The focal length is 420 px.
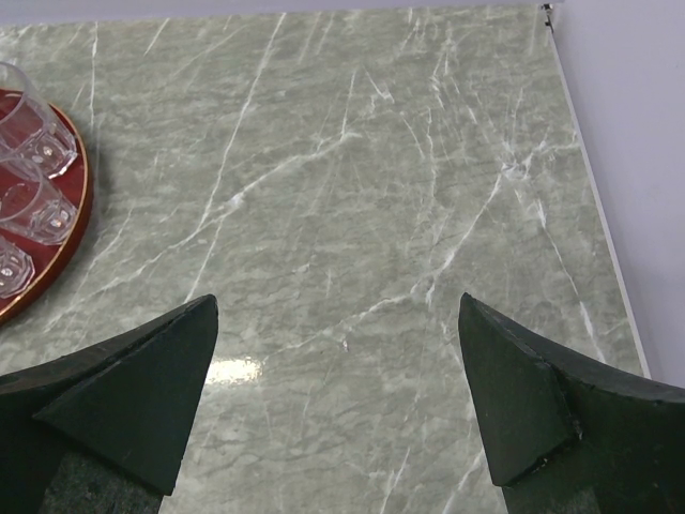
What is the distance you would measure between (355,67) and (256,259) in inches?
10.28

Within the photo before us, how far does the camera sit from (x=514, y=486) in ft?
0.322

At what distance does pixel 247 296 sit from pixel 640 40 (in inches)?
17.36

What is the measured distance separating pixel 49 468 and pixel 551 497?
3.59 inches

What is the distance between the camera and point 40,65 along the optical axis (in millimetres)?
509

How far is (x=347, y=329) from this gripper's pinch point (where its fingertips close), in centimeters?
23.9

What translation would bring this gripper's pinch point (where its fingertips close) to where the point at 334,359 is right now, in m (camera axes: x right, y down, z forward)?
(-0.009, 0.074, 0.224)

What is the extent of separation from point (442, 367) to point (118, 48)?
1.745 feet

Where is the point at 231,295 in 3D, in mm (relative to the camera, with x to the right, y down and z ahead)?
(-112, 38, 397)

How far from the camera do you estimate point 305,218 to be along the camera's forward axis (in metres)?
0.425

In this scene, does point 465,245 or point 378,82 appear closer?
point 465,245

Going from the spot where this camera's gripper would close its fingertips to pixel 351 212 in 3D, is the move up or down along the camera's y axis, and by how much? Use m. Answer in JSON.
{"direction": "up", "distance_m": 0.061}

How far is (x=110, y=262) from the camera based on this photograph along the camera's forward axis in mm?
411

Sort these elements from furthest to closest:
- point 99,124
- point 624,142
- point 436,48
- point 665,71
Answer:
point 436,48 > point 99,124 > point 624,142 > point 665,71

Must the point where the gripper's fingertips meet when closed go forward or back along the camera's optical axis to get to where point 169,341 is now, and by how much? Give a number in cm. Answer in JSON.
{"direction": "back", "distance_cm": 3.7}

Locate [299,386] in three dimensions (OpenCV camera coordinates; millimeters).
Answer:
(-45, 114, 365)

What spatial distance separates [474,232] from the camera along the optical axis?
416 mm

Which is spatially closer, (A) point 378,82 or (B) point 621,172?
(B) point 621,172

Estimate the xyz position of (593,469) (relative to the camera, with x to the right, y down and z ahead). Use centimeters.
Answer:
(3.9, 3.5, 6.7)

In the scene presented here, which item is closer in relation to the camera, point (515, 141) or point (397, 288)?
point (397, 288)

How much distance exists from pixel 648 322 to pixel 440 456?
0.227m

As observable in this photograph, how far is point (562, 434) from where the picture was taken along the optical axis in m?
0.075

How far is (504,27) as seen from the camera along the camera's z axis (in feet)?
1.698

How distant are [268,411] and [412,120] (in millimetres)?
333

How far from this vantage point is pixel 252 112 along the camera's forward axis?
1.559 ft

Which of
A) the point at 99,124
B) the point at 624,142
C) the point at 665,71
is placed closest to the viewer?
the point at 665,71

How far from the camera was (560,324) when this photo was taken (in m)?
0.380
